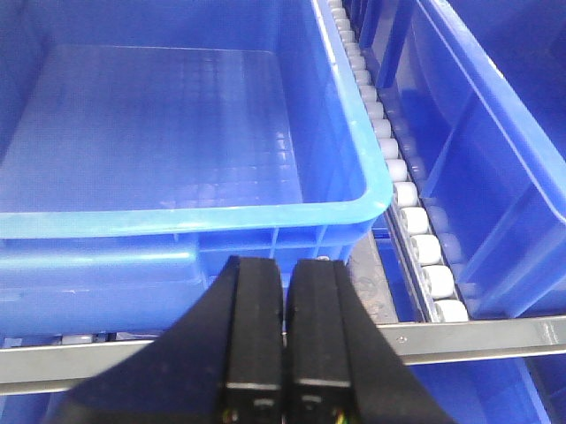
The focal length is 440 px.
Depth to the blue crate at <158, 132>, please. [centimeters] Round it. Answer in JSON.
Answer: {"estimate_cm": 50}
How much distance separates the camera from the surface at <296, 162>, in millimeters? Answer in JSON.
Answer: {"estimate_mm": 470}
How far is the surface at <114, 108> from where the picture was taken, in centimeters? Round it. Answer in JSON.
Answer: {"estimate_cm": 52}
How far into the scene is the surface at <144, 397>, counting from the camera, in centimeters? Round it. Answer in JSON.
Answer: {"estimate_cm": 7}
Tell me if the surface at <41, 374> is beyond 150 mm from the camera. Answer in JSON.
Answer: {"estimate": true}
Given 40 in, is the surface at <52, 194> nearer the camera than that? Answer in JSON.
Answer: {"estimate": true}
